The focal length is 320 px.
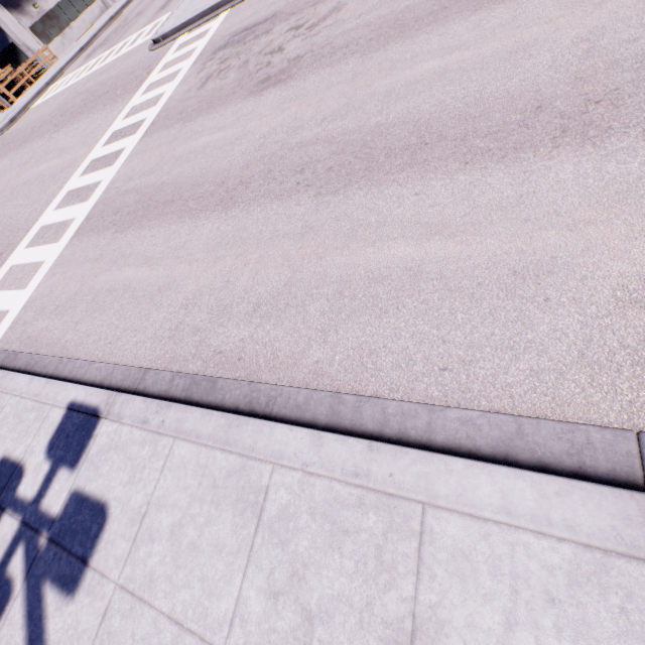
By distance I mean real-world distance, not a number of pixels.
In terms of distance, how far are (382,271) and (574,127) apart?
8.49ft

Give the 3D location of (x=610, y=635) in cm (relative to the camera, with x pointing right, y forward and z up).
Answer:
(146, 164, -159)

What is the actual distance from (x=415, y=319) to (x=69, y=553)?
415 cm

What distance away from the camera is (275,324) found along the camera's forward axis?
12.8 feet

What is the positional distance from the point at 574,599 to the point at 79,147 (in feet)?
54.2

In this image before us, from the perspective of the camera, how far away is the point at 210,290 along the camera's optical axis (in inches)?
186

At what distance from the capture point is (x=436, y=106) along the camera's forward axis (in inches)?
182

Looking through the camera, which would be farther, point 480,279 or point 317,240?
point 317,240

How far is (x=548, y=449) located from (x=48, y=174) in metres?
16.3

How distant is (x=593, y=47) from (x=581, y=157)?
1.92 metres

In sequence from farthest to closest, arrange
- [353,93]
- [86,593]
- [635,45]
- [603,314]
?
[353,93], [635,45], [86,593], [603,314]

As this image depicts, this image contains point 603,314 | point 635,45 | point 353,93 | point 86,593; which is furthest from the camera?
point 353,93

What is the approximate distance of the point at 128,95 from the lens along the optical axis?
41.6 feet

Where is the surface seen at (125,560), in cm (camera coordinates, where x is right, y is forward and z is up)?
(-178, 292, -216)

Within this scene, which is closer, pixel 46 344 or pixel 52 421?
pixel 52 421

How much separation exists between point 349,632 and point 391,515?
73cm

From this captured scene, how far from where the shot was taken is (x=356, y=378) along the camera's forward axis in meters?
3.15

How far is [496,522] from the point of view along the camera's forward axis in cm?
202

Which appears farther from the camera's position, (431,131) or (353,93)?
(353,93)

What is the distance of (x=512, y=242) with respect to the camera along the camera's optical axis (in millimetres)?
3162

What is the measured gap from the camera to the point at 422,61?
5328 mm

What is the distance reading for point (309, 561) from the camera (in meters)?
2.33

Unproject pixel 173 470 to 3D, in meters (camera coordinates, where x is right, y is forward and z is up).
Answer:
(-1.46, 3.17, -1.45)
